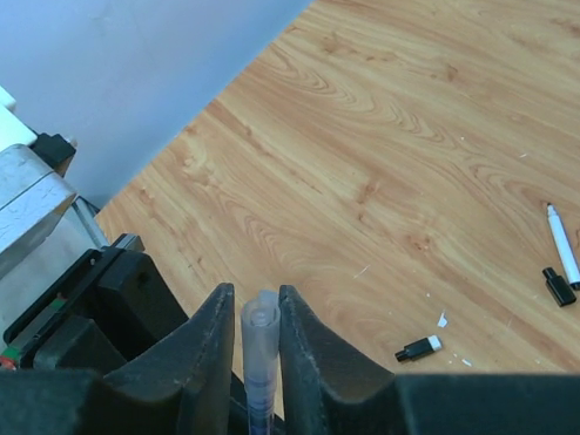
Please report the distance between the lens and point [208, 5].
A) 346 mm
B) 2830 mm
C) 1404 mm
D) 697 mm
D)
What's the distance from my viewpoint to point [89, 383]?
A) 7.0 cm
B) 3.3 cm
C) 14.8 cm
B)
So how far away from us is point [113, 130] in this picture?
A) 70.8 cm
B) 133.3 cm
A)
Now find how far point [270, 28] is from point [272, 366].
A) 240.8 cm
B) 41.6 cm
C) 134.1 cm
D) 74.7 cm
D)
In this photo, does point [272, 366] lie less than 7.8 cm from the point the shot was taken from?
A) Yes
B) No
B)
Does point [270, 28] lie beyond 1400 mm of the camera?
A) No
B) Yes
A)
